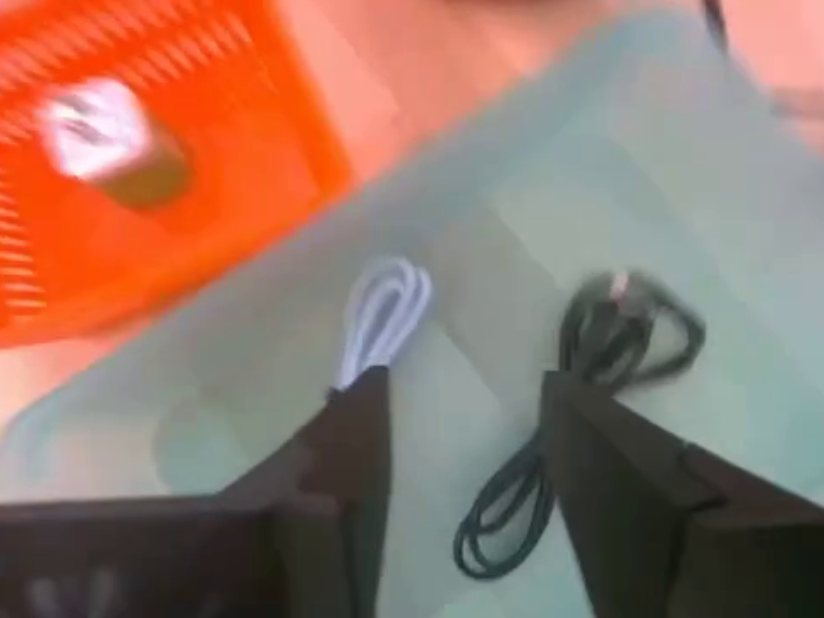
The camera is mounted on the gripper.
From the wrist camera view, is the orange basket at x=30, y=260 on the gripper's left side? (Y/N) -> Y
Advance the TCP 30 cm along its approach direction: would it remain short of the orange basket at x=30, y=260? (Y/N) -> N
